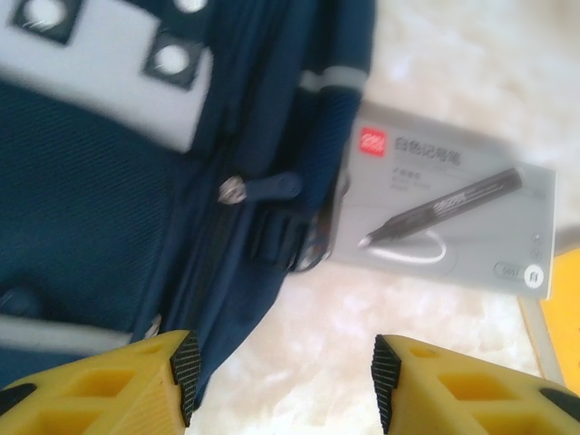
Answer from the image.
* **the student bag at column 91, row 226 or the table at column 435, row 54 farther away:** table
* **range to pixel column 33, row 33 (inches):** 6.5
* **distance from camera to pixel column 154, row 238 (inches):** 6.3
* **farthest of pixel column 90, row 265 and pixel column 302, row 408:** pixel column 302, row 408
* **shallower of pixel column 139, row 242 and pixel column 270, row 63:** pixel column 139, row 242
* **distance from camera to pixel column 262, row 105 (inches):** 7.4
